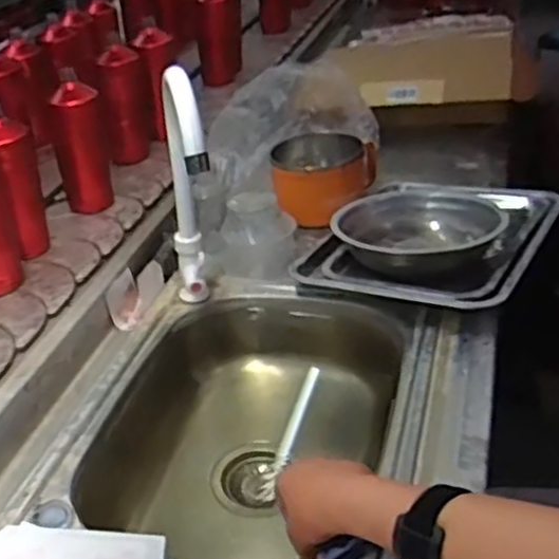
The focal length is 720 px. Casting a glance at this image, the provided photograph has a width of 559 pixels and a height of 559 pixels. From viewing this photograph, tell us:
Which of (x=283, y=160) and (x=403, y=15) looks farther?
(x=403, y=15)

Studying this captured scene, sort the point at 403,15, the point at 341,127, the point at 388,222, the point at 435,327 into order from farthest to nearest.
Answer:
the point at 403,15 → the point at 341,127 → the point at 388,222 → the point at 435,327

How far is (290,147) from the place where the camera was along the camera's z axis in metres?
1.097

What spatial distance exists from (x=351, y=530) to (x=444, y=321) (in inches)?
14.85

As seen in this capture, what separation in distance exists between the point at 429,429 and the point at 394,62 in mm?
1068

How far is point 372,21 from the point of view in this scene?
7.356 feet

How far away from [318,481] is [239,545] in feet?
0.818

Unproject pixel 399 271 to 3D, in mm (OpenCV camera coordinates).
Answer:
(148, -8, 950)

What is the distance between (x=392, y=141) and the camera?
4.093 feet

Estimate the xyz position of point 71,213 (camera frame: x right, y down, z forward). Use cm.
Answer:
(-33.6, -10.5, 113.5)

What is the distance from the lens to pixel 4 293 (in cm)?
93.3

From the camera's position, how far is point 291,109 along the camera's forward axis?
1.126m

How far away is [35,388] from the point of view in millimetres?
772

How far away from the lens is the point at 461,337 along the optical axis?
832 mm

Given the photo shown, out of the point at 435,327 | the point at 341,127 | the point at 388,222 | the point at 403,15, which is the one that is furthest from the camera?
the point at 403,15

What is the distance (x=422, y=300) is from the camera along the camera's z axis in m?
0.850

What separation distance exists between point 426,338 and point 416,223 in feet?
0.712

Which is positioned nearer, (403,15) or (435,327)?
(435,327)

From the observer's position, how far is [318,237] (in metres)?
1.050

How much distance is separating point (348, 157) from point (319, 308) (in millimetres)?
299

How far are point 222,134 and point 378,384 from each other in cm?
43.4

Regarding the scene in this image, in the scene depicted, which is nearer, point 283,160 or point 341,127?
point 283,160

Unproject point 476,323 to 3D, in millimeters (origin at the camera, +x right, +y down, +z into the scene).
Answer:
(213, 52, 840)
